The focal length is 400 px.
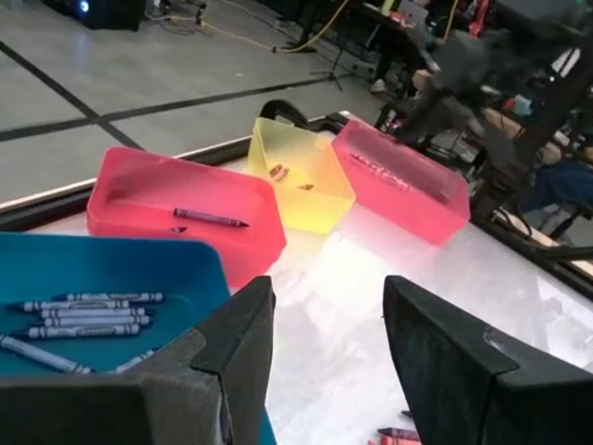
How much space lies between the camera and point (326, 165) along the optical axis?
0.64 m

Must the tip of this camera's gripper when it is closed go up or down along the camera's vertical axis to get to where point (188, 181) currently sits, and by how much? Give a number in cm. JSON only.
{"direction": "up", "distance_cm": 6.8}

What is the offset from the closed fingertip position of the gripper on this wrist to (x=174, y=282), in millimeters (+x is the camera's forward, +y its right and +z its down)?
(261, -122, 36)

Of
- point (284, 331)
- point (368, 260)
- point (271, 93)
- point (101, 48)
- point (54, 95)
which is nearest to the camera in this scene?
point (284, 331)

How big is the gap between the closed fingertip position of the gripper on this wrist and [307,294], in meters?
0.36

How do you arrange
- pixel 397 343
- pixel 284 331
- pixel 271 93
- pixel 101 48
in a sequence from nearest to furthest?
1. pixel 397 343
2. pixel 284 331
3. pixel 101 48
4. pixel 271 93

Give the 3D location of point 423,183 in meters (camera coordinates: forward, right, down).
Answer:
(0.762, 0.240, -0.074)

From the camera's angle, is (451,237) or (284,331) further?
(451,237)

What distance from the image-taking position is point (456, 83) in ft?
1.48

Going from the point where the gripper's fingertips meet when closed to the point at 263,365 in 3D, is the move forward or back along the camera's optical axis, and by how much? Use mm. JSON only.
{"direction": "back", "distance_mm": 22}

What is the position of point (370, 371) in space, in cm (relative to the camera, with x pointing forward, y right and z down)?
(41.2, 7.6, 15.4)

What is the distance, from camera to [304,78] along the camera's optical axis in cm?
349.3

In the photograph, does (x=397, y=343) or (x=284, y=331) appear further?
(x=284, y=331)

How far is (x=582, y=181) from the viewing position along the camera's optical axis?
2.10m

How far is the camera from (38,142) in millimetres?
1618

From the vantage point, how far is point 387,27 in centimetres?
336.4

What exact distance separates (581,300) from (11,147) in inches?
73.44

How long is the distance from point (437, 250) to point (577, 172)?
1.94 meters

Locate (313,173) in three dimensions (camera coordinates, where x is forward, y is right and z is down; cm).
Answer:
(66.4, 2.7, -8.0)

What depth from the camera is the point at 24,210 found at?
1.216 ft

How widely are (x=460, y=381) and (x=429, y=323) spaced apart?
1.3cm

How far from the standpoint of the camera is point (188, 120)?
219.3 centimetres

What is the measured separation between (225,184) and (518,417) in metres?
0.44

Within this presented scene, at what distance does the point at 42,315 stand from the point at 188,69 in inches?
106.40

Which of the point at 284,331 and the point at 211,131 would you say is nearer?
the point at 284,331

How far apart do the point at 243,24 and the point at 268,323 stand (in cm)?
426.4

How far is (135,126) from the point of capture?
76.41 inches
